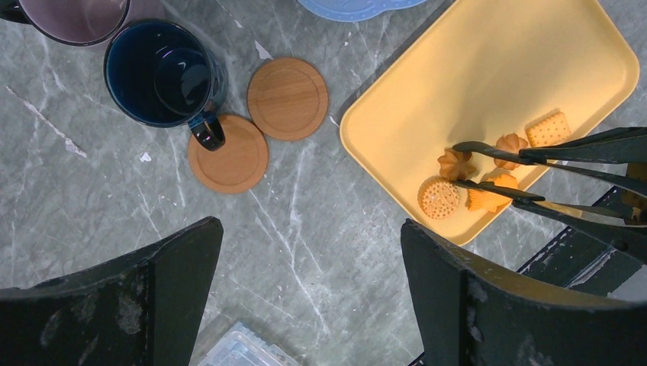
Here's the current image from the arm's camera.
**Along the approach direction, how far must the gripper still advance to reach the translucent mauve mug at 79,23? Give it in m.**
0.233 m

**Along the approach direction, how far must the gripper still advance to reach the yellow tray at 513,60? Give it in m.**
0.269 m

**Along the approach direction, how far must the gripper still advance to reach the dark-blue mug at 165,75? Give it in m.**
0.230 m

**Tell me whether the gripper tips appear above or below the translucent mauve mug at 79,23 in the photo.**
Below

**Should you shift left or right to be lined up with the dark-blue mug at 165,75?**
Left

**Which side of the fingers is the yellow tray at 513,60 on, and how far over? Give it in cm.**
22.2 cm right

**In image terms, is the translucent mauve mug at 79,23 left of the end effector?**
Yes

